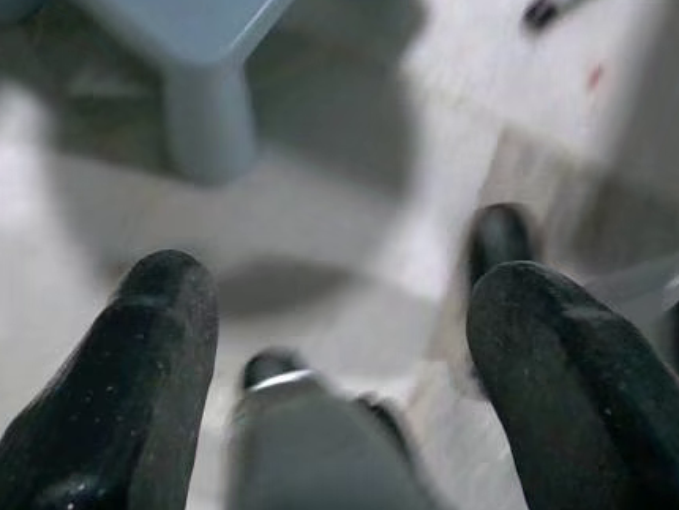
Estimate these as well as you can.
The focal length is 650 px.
(1) Need depth of the spot at (457,267) from the camera.
Solution: 66.9 centimetres
(2) When you look at this picture and think about how far things are from the camera, which would you say is nearer, the small blue chair at (207,119) or the spot at (321,294)?
Solution: The small blue chair at (207,119)
(3) Tell me how far into the scene the spot at (315,179) sits, measured from the camera.
Solution: 64.7 centimetres
(4) distance from camera to the spot at (526,487)?
Solution: 8.6 centimetres
(5) Is the spot at (635,378) or the spot at (618,139) the nearer one?
Solution: The spot at (635,378)
